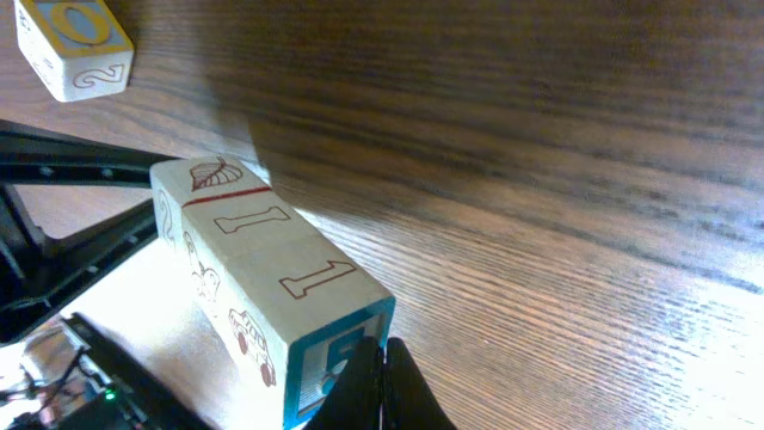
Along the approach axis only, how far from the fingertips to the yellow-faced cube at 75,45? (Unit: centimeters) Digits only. 10
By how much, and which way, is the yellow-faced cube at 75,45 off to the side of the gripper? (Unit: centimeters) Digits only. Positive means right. -12
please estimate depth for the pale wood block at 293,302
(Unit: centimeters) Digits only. 8
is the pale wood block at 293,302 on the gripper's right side No
